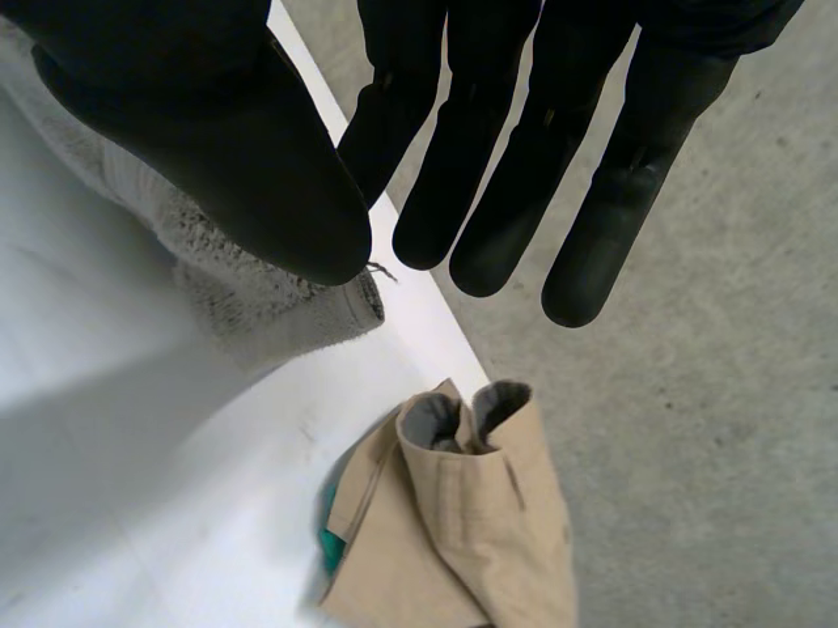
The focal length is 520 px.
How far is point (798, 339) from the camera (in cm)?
60.1
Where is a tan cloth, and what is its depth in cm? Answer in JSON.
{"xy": [452, 513], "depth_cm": 31.3}
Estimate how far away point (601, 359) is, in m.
0.696
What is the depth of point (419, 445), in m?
0.406
